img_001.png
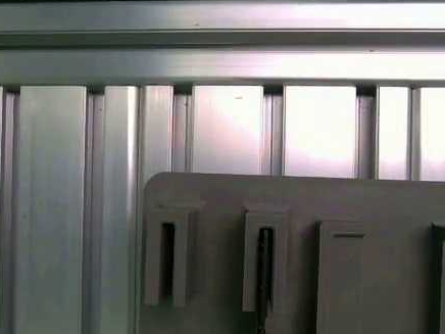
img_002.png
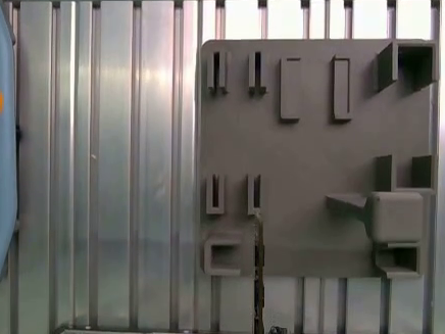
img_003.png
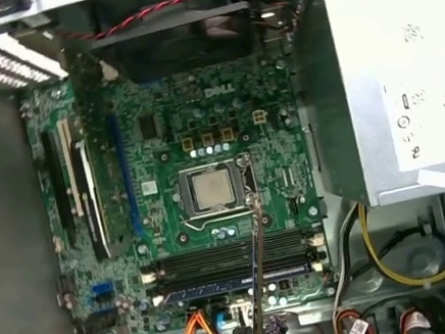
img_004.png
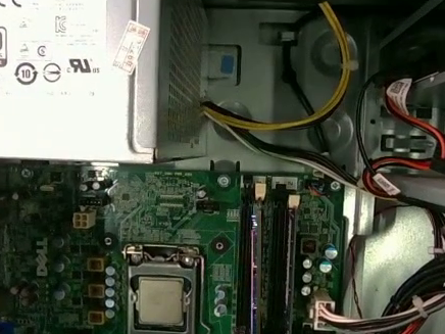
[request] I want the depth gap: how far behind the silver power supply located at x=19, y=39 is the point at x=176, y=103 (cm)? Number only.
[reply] 3.3
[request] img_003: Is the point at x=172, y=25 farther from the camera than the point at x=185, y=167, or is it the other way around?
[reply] point at x=185, y=167
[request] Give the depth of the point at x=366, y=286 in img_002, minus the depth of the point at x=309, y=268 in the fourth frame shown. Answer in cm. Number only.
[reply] 10.8
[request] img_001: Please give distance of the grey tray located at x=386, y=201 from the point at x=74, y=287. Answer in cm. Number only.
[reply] 14.0
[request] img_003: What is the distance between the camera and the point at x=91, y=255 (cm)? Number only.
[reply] 37.0
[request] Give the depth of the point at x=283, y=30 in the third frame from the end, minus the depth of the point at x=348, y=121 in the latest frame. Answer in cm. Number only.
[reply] 10.7
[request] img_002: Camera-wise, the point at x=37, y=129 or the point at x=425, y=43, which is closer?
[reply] point at x=425, y=43
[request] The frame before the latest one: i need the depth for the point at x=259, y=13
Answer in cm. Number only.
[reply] 30.7
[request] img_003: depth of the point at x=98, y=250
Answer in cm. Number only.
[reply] 30.1
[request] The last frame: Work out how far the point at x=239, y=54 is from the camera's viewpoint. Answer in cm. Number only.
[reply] 27.3
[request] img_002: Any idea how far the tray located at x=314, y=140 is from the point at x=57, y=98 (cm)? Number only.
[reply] 24.5
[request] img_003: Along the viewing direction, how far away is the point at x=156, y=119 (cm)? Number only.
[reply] 36.7
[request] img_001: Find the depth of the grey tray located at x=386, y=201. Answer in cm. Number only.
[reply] 16.3
